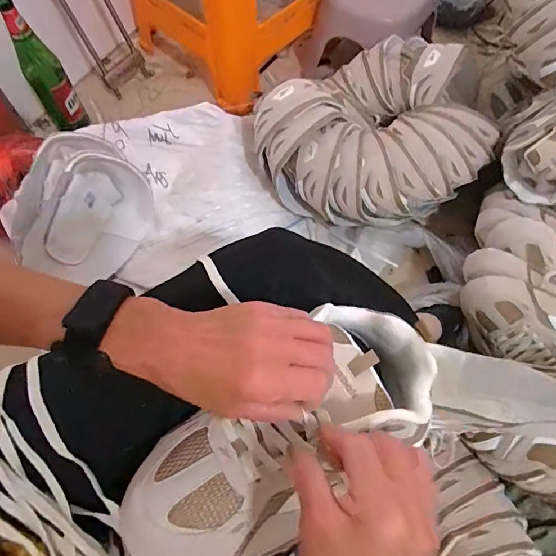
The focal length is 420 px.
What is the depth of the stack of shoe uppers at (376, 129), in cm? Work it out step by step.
Edges: (264, 168), (475, 78)
Actual span ≈ 40.0 cm
Apparent span = √((475 - 264)² + (168 - 78)²) = 229 px
Distance from the camera = focal length × actual span / apparent span = 420 × 40.0 / 229 = 73.4 cm
